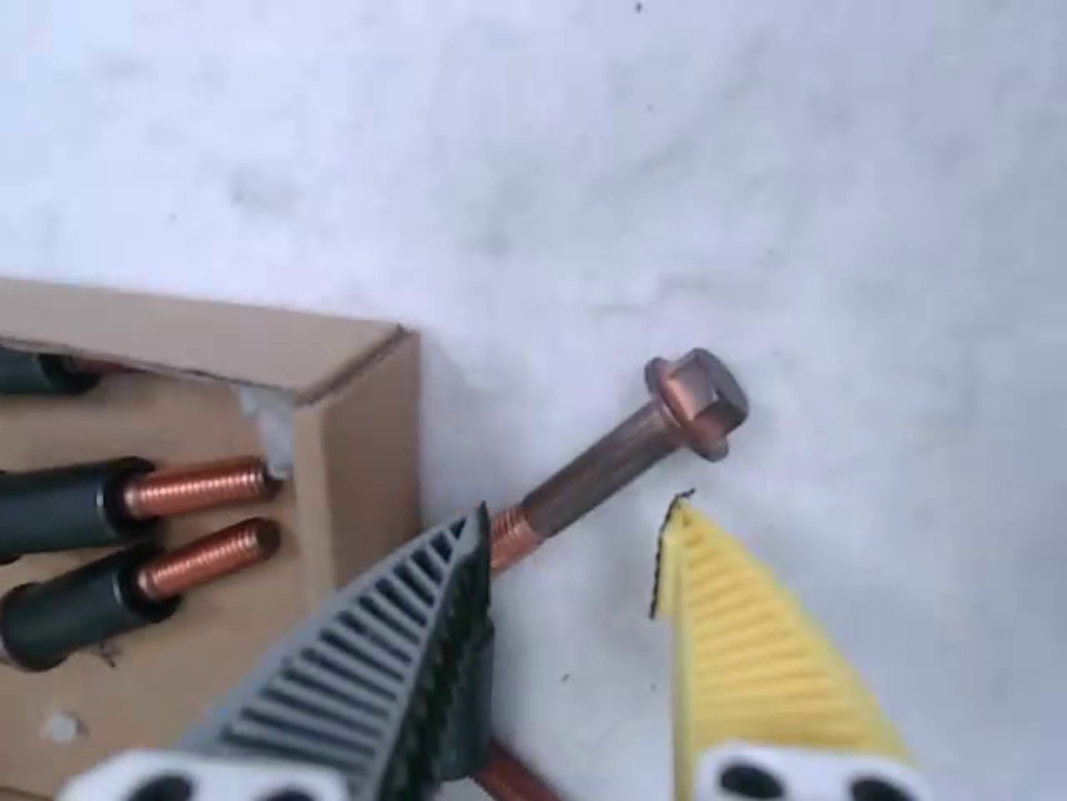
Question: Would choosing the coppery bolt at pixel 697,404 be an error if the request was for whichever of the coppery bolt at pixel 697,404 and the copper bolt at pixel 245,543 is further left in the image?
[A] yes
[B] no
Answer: [A]

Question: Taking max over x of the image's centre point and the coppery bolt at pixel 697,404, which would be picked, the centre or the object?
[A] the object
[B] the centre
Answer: [A]

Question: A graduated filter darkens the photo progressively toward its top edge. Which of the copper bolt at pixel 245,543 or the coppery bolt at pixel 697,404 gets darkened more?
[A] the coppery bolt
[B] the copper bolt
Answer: [A]

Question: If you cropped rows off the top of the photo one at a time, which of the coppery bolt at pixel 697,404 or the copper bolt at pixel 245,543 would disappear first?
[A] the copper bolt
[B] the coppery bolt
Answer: [B]

